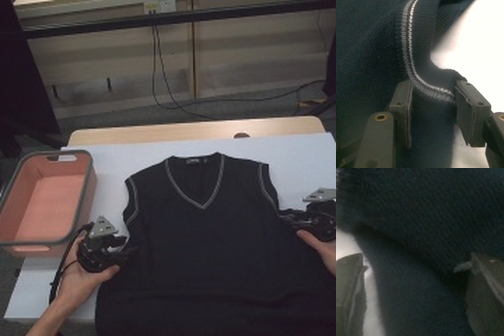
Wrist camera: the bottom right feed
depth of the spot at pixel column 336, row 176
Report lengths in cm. The depth is 12.7 centimetres.
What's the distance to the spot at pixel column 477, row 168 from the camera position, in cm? Close to 10.8 centimetres.
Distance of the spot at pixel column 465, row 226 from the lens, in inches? 4.4 inches, roughly.
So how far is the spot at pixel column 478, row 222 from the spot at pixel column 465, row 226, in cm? I'd say 0.5 centimetres.
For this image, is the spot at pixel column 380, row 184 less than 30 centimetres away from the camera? yes
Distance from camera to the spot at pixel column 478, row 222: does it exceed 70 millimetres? yes
